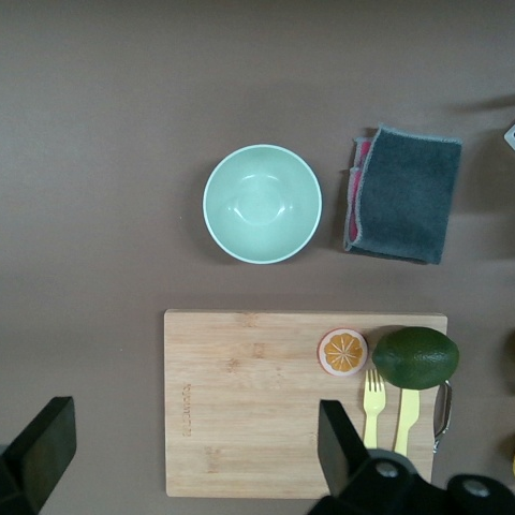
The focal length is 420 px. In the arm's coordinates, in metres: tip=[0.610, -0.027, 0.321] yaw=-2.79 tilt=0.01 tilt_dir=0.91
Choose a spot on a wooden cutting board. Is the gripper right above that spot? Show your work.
Wooden cutting board: pixel (248, 381)
Spot straight below the gripper: (218, 277)
Error right in the picture ≈ 0.035 m
Error up in the picture ≈ -0.123 m
Picture right, in the arm's axes = (cos(yaw), sin(yaw)) = (cos(-2.79), sin(-2.79)) = (-0.939, -0.344)
Picture up, in the arm's axes = (-sin(yaw), cos(yaw)) = (0.344, -0.939)
Move = error right * picture right + error up * picture up = 0.035 * (-0.939, -0.344) + (-0.123) * (0.344, -0.939) = (-0.075, 0.103) m
New position = tip + move = (0.610, -0.027) + (-0.075, 0.103) = (0.535, 0.076) m
Distance to move = sqrt((-0.075)^2 + 0.103^2) = 0.127 m
Lined up (within 0.02 m)? 0.127 >= 0.02, so no
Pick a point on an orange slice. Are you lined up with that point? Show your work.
Orange slice: pixel (343, 349)
Spot straight below the gripper: (218, 277)
Error right in the picture ≈ 0.145 m
Error up in the picture ≈ -0.084 m
Picture right, in the arm's axes = (cos(yaw), sin(yaw)) = (cos(-2.79), sin(-2.79)) = (-0.939, -0.344)
Picture up, in the arm's axes = (-sin(yaw), cos(yaw)) = (0.344, -0.939)
Move = error right * picture right + error up * picture up = 0.145 * (-0.939, -0.344) + (-0.084) * (0.344, -0.939) = (-0.165, 0.029) m
New position = tip + move = (0.610, -0.027) + (-0.165, 0.029) = (0.445, 0.002) m
Distance to move = sqrt((-0.165)^2 + 0.029^2) = 0.168 m
Lined up (within 0.02 m)? 0.168 >= 0.02, so no
